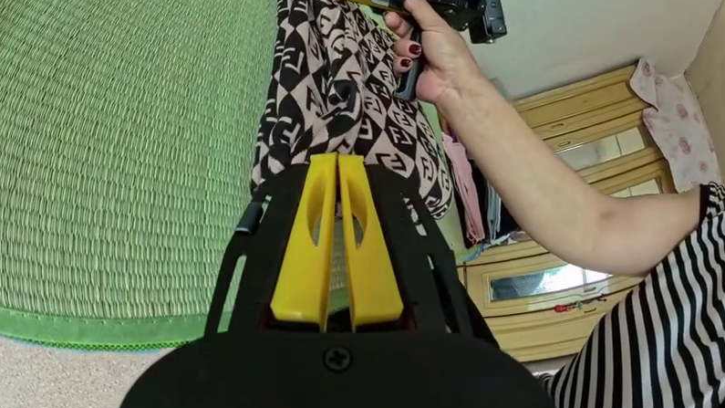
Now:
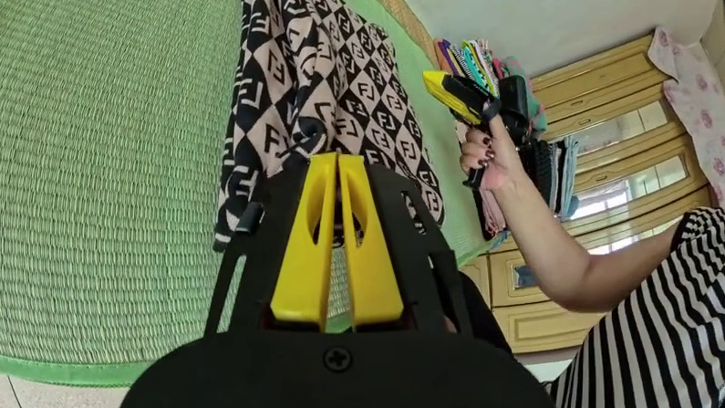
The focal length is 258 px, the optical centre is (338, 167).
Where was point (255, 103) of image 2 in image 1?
[297, 68]
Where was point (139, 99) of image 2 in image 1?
[189, 52]
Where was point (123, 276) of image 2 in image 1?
[158, 217]
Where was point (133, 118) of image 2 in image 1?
[183, 67]
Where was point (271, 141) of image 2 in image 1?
[311, 102]
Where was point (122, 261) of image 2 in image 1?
[159, 202]
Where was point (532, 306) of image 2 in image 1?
[506, 318]
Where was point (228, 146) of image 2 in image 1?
[270, 105]
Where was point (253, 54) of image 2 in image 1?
[295, 28]
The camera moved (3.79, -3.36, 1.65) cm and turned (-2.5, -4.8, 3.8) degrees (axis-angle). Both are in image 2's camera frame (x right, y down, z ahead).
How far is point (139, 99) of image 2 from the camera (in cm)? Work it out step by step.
Match in image 1: (189, 52)
Lens distortion: too large to triangulate
Estimated depth ≈ 13.8 cm
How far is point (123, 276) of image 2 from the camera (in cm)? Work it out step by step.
Match in image 1: (158, 217)
Lens distortion: too large to triangulate
Estimated depth ≈ 10.5 cm
